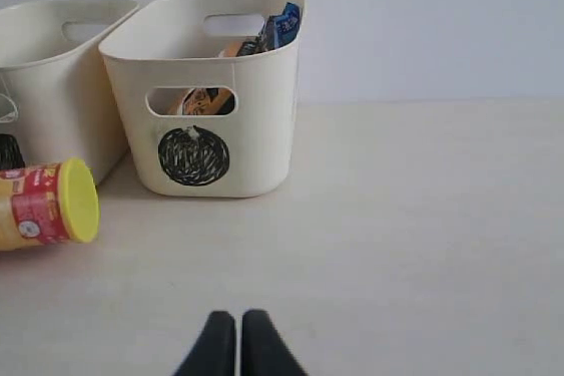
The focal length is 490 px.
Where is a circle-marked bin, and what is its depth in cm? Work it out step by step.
Position in the image: (248, 140)
Edges: (115, 95), (296, 95)
Span in pixels = 296 - 115 = 181 px
Physical span ≈ 16.3 cm
Distance from the camera = focal length × physical span / span in pixels = 490 × 16.3 / 181 = 44.1 cm
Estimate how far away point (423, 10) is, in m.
0.585
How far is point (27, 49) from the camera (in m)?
0.631
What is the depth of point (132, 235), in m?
0.452
